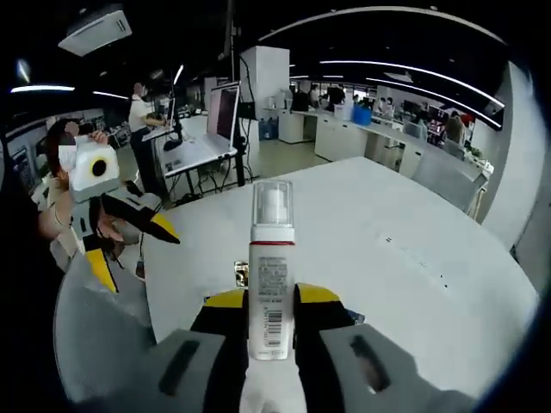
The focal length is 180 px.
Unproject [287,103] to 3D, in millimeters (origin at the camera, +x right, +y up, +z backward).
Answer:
(276, 2113, -3297)

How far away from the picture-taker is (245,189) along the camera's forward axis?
0.643 m

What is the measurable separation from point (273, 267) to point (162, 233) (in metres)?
0.190

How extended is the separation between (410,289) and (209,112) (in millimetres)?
986

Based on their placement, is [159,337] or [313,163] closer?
[159,337]

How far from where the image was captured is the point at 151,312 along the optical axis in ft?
0.831

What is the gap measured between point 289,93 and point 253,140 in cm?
195.0

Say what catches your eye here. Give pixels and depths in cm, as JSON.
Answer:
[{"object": "pump bottle", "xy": [272, 275], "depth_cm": 10.1}]

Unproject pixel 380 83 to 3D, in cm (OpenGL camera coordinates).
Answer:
(294.8, 339.8, -351.5)

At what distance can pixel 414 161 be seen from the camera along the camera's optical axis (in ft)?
5.143

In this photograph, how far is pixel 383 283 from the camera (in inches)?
12.45

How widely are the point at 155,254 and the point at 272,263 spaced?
423mm

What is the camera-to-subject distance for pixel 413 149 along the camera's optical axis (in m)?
1.563

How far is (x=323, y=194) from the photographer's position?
617mm

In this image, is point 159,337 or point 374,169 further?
point 374,169

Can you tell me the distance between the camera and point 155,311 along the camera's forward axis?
0.259 metres

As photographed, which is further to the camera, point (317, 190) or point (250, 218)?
point (317, 190)

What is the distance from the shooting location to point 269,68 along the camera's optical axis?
11.103 feet
